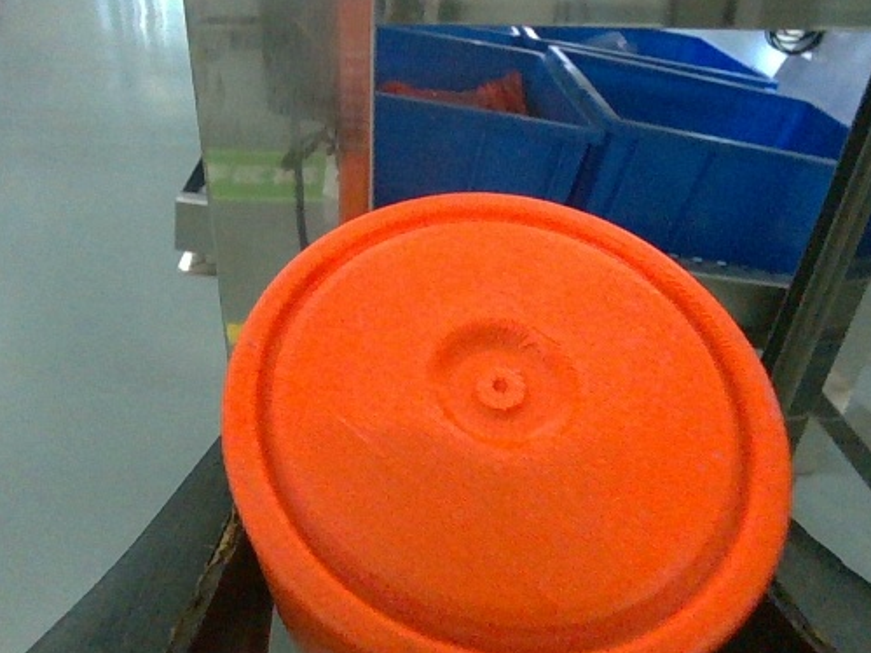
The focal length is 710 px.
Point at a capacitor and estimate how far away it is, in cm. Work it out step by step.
Location: (505, 418)
Edges: (222, 426), (784, 426)
Apparent size = 784 - 222 = 562 px
Physical size ≈ 5.2 cm
Depth = focal length · physical size / apparent size = 710 · 5.2 / 562 = 6.6 cm
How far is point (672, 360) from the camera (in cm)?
6.5
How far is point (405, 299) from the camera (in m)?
0.07
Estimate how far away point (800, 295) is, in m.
0.86
